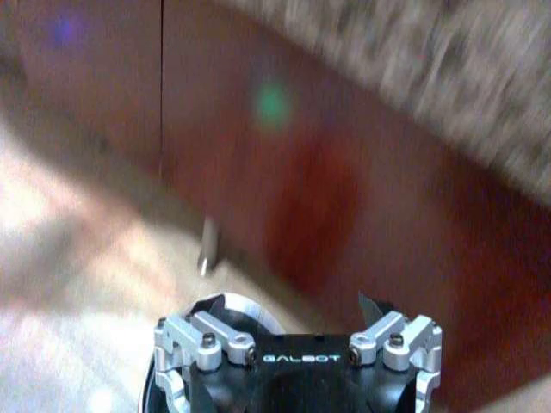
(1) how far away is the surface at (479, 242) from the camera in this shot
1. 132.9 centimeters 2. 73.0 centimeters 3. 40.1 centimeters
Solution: 3
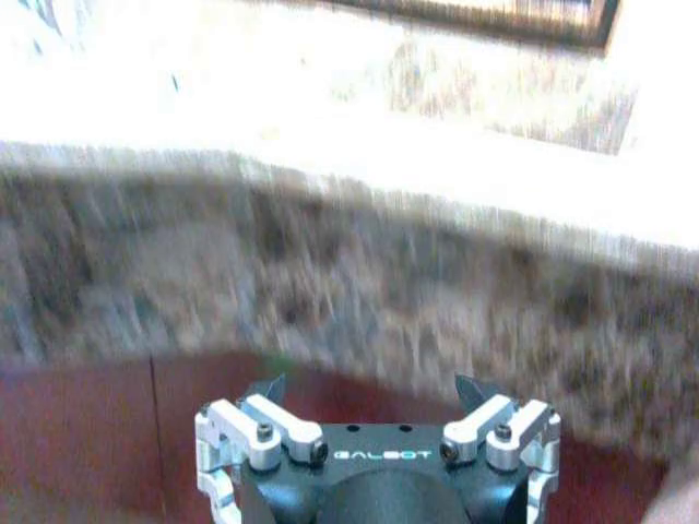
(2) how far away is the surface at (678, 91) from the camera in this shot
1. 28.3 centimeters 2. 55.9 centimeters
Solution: 2
